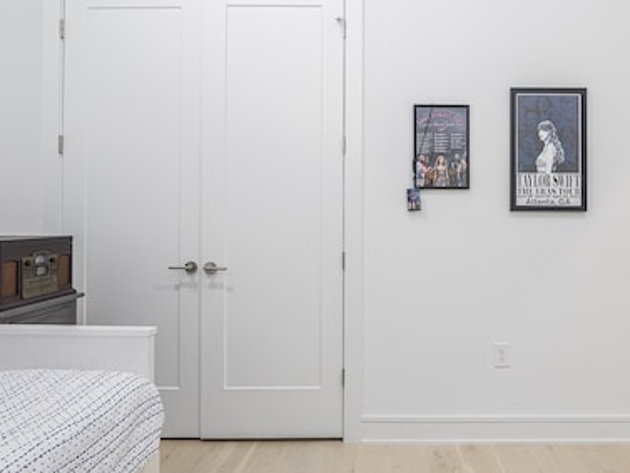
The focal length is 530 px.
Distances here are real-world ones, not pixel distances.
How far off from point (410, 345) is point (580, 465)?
940 millimetres

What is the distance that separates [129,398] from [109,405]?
0.30 feet

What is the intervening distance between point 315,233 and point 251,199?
37 centimetres

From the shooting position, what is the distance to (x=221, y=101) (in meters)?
2.78

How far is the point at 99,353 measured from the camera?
1.81 m

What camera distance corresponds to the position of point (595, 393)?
256cm

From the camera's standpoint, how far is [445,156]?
2611mm

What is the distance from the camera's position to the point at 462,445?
8.56 ft

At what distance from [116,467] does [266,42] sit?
2037mm

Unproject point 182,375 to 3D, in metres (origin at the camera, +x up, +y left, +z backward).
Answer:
(-0.70, 0.65, -2.85)

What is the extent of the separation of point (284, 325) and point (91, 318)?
1011 mm

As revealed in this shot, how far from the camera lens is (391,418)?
2.68 m

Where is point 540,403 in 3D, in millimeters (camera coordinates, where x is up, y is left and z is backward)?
(-840, -1136, -2596)

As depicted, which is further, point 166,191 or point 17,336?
point 166,191

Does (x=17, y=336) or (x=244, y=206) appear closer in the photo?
(x=17, y=336)

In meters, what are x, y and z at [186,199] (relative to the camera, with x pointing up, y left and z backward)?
(0.19, 0.64, -2.83)

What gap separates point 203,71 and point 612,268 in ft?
7.57

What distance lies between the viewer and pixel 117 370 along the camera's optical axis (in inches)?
70.4

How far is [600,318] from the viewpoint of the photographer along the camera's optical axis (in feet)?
8.35

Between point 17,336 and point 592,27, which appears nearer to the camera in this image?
point 17,336

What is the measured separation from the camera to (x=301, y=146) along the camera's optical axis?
273 cm
